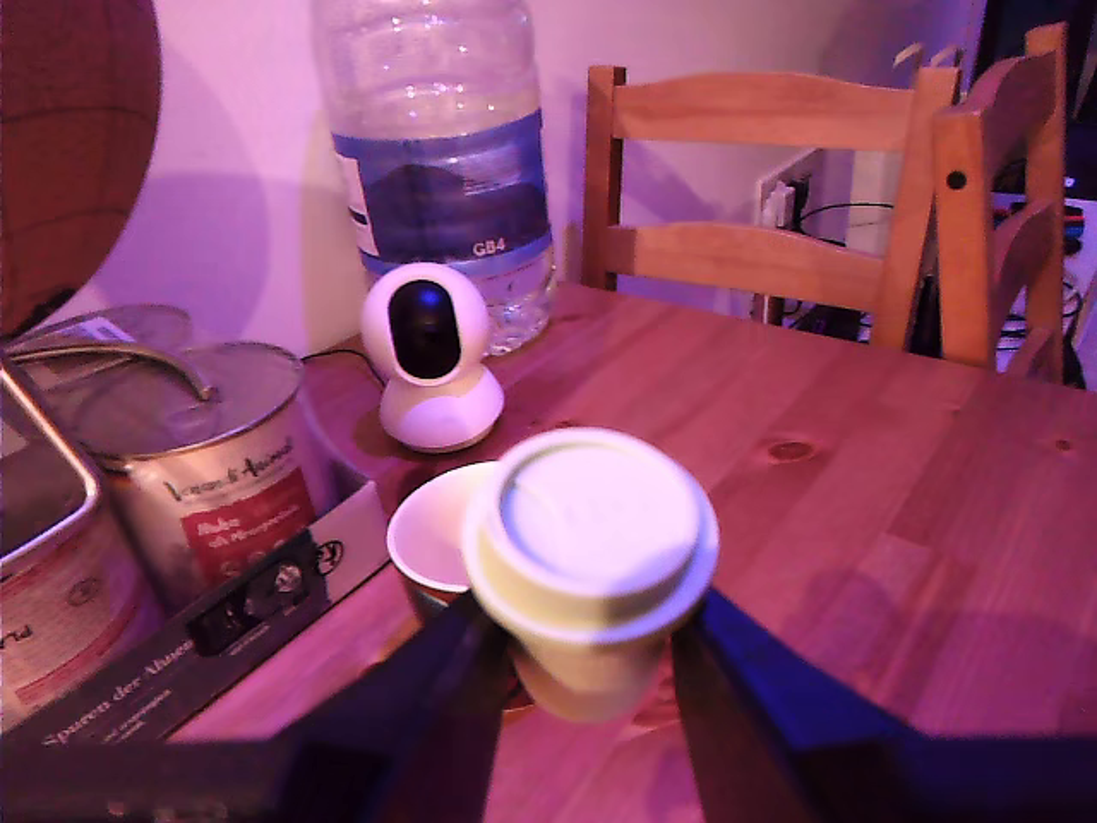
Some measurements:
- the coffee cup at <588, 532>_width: 3.2 cm
